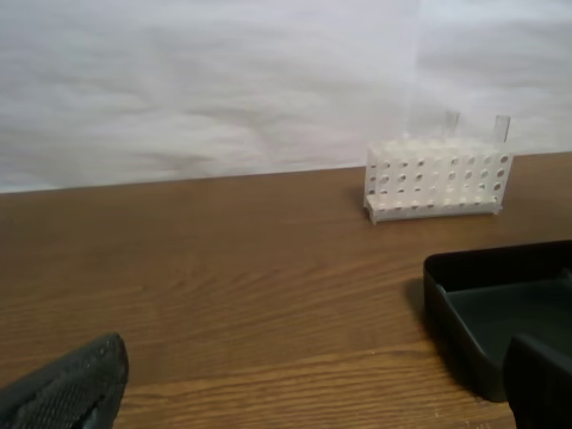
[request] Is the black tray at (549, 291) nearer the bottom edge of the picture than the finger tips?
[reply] no
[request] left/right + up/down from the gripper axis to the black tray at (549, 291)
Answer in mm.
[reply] right by 227, down by 161
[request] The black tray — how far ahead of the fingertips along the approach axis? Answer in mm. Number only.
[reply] 242
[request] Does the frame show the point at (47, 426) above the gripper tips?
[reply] no
